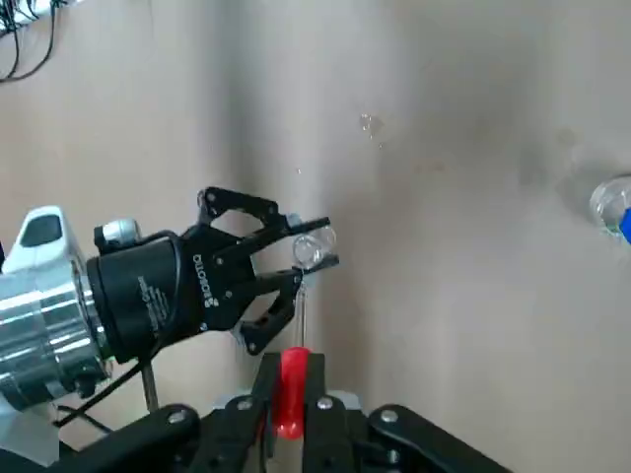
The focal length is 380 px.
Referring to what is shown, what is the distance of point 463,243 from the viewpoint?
0.455 m

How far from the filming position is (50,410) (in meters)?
0.314

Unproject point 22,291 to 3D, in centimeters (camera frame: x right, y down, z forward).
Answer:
(-17.9, 3.2, 23.0)

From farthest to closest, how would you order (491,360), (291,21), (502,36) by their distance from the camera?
(291,21)
(491,360)
(502,36)

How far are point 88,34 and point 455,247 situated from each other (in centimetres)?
77.7

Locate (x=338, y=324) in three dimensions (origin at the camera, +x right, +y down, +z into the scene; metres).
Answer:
(0.033, 0.131, 0.579)

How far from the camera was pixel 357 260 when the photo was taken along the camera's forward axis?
21.13 inches

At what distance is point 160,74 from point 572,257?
669mm

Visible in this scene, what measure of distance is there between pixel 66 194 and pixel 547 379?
1.018 m

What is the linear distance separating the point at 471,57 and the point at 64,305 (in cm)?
43.3

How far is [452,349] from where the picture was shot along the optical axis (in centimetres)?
49.5

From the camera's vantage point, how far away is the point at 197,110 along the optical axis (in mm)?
628

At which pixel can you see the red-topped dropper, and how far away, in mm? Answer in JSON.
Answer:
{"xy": [291, 399], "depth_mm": 133}

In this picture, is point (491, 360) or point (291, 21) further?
point (291, 21)

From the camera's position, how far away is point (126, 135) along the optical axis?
2.419 ft

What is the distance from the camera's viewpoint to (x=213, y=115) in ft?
2.011

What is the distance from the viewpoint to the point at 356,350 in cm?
57.4
